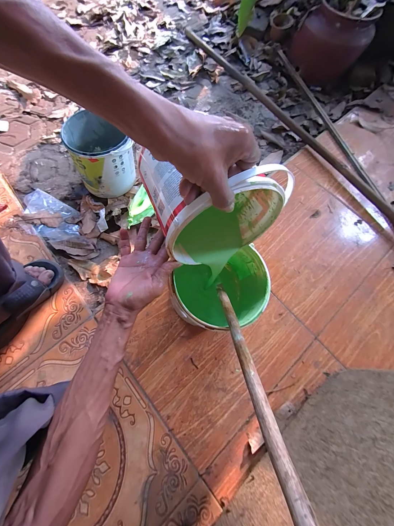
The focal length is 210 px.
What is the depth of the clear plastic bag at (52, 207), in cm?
64.6
